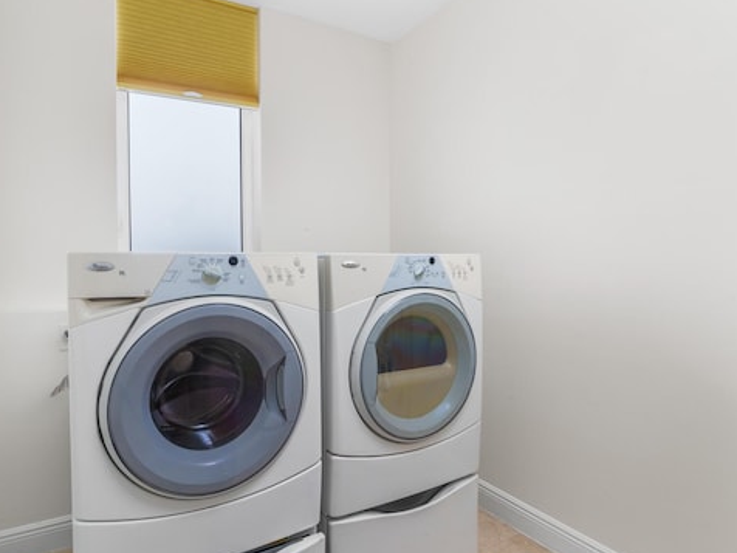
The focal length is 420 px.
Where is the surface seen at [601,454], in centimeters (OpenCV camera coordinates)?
(83, 64, 157)

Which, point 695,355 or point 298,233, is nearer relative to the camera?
point 695,355

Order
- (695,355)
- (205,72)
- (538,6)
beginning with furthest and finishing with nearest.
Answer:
(205,72) → (538,6) → (695,355)

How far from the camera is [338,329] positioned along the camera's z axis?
130 cm

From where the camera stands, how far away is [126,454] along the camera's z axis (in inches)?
38.7

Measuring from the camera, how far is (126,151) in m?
2.00

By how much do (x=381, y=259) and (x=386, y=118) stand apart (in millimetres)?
1584

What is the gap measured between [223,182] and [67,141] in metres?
0.74

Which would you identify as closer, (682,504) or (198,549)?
(198,549)

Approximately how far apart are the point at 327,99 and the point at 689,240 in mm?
1880

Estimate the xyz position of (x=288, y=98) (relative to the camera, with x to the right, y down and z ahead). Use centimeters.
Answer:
(-44, -98, 231)

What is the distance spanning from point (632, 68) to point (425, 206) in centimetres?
113

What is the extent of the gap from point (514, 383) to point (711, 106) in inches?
47.3

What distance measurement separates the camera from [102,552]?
998 millimetres

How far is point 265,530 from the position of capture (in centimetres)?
120

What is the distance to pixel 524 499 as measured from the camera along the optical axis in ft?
6.06

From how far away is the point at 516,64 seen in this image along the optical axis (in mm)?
1844

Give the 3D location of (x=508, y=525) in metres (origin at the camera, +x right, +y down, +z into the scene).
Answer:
(0.60, 1.08, 1.88)

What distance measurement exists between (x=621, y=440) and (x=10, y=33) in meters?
2.77

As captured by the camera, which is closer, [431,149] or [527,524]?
[527,524]

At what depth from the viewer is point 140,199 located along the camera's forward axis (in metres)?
2.06

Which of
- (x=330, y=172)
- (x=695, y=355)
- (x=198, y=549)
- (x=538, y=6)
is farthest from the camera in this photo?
(x=330, y=172)

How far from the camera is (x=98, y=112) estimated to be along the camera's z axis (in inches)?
71.5
